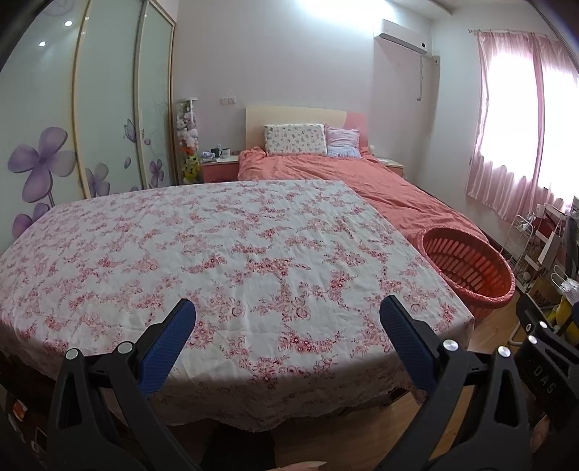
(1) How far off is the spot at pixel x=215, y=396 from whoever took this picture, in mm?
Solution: 179 mm.
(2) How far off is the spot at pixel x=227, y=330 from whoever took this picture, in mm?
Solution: 228 mm.
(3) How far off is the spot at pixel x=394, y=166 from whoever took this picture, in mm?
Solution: 2524 mm.
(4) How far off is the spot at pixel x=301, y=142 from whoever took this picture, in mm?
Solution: 2292 mm.
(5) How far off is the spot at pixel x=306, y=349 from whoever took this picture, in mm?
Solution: 216 mm.
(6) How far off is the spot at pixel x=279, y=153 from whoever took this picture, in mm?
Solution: 2260 mm.
